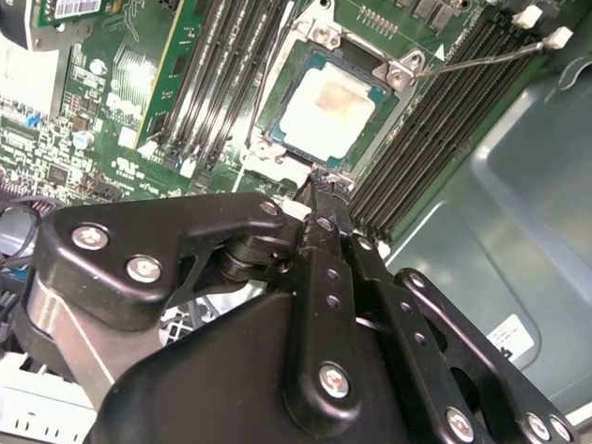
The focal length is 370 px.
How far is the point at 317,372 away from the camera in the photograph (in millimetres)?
62

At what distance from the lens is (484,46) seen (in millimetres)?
190

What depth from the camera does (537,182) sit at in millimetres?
179

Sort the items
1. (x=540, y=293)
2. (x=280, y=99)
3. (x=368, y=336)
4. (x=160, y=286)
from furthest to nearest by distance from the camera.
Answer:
1. (x=280, y=99)
2. (x=540, y=293)
3. (x=368, y=336)
4. (x=160, y=286)

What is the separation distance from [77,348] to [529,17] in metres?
0.214

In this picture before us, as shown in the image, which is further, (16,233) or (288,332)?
(16,233)

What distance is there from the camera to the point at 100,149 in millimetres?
224

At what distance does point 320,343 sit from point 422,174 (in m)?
0.189

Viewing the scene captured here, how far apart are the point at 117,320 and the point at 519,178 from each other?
0.642 feet

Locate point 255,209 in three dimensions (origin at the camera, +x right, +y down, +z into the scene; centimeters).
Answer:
(-1.2, -0.4, 11.0)

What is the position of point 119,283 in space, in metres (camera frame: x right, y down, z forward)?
(-0.030, 0.011, 0.063)

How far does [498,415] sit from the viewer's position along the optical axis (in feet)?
0.279

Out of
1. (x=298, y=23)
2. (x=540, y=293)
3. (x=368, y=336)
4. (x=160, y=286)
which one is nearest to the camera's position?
(x=160, y=286)

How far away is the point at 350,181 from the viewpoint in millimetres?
233

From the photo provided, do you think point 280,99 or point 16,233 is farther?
point 16,233

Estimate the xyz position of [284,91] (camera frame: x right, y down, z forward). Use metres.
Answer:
(-0.006, -0.072, 0.204)

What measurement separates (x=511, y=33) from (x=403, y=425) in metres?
0.191

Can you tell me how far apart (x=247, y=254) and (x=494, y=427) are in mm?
74

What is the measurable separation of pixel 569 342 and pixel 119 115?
0.240 m

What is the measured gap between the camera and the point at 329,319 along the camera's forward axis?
0.076 metres

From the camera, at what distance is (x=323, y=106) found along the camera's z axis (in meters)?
0.202

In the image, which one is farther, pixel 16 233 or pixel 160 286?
pixel 16 233

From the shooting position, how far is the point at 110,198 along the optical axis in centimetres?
24.3
